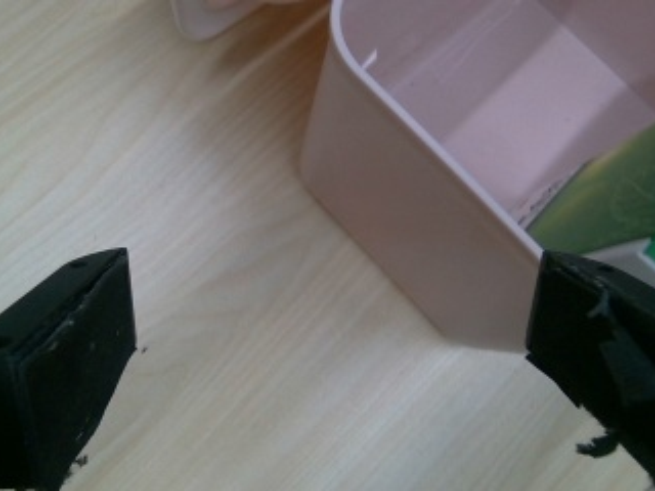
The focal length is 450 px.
### Straight-line distance, the spot at pixel (342, 176) to the spot at pixel (537, 195)?
A) 91 cm B) 46 cm C) 12 cm D) 24 cm
C)

### Please report the distance between the lens and the spot at pixel (537, 195).
A) 14 cm B) 8 cm C) 46 cm D) 25 cm
D)

### Pick the nearer of the spot at pixel (477, 326) and the spot at pixel (258, 138).
A) the spot at pixel (477, 326) B) the spot at pixel (258, 138)
A)

### What's the depth to the spot at pixel (400, 367)?
A) 11 cm B) 24 cm
B)

### Going by depth from the camera, is the spot at pixel (301, 404) the nearer one relative to the spot at pixel (342, 176)?
A) Yes B) No
B)

### Let me know the depth of the spot at pixel (424, 219).
A) 17 cm B) 34 cm
A)

